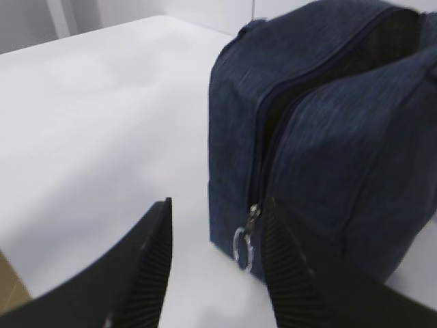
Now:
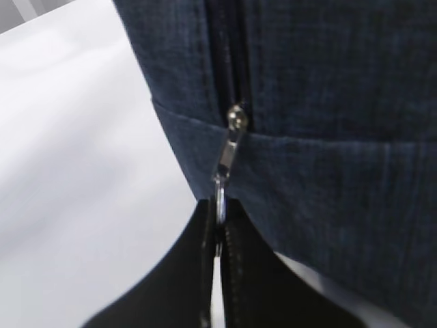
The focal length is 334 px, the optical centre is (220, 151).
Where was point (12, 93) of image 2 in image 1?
[64, 110]
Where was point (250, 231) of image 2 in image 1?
on the gripper
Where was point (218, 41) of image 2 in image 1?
[254, 182]
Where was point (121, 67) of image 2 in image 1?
[155, 110]
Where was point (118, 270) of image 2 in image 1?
hidden
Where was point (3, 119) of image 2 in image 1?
[58, 133]
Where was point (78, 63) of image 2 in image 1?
[120, 97]
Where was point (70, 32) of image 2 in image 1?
[111, 61]
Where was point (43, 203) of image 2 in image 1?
[98, 212]
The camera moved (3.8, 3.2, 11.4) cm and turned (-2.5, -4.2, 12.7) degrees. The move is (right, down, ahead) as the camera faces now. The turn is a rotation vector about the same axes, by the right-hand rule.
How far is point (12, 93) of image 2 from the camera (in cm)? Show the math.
Same point in image 1: (64, 110)
Lens distortion: small
With the camera's turn undone = (64, 110) rotated by (2.5, 4.2, -12.7) degrees = (86, 129)
Parallax in x = 86 - 12 = 74 px
Pixels from centre = 86 - 220 = -134 px
Depth = (focal length * move right - pixels from centre * move ahead) / parallax = (334 * 3.8 - (-134) * 11.4) / 74 = (1269.2 - (-1527.6)) / 74 = 2796.8 / 74 = 37.8 cm
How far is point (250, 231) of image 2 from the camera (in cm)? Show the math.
Same point in image 1: it moves with the camera, so can't triangulate
Depth: about 9.3 cm
